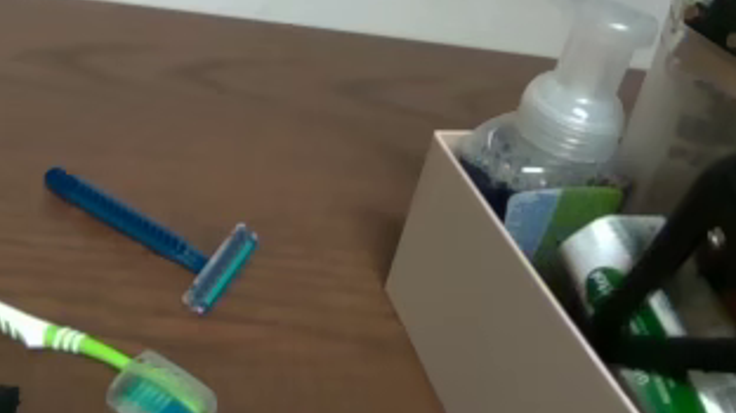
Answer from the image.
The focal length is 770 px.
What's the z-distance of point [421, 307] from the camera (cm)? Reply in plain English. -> Point [421, 307] lies at roughly 35.2 cm from the camera.
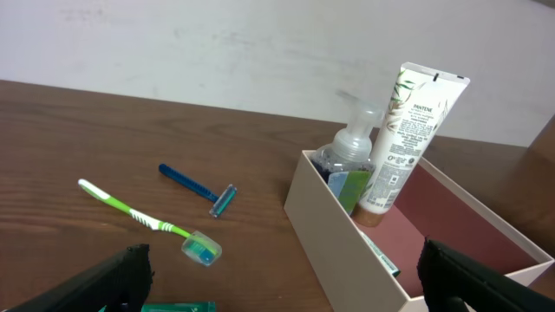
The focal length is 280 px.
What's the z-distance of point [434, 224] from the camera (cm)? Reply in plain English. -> Point [434, 224] lies at roughly 37.4 cm from the camera.
